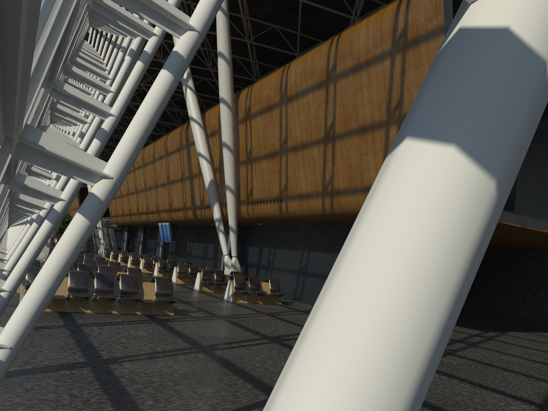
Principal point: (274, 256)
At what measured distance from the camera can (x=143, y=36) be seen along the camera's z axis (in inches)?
220

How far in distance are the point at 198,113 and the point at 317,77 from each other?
29.2 ft

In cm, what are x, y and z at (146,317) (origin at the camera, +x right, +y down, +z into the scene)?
(-282, 135, 1046)

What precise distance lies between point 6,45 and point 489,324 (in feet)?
60.6

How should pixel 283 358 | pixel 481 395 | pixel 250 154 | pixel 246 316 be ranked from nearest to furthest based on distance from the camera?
pixel 481 395
pixel 283 358
pixel 246 316
pixel 250 154

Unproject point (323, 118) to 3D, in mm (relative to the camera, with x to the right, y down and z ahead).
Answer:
(1489, -4156, 14188)

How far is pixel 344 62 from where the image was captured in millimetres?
12986

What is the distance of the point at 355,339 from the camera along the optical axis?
42 cm

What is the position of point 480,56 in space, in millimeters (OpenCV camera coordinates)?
(214, -206, 488)

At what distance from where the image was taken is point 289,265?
1981 cm

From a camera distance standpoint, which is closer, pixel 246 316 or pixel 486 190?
pixel 486 190

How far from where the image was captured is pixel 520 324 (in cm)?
1892

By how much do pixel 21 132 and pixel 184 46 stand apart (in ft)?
3.73

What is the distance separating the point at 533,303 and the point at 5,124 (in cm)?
2332

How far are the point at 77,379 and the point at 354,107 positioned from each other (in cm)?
1031

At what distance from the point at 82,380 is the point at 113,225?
4453 cm

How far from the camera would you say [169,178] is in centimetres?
2783

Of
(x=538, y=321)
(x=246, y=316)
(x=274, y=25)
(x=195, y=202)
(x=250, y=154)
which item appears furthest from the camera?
(x=274, y=25)

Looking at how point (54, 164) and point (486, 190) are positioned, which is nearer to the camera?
point (486, 190)

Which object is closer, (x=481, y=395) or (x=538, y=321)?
(x=481, y=395)

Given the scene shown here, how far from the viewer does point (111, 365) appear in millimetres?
6204

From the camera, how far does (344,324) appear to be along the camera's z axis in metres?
0.43

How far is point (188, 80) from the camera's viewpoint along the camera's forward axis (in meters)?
21.6
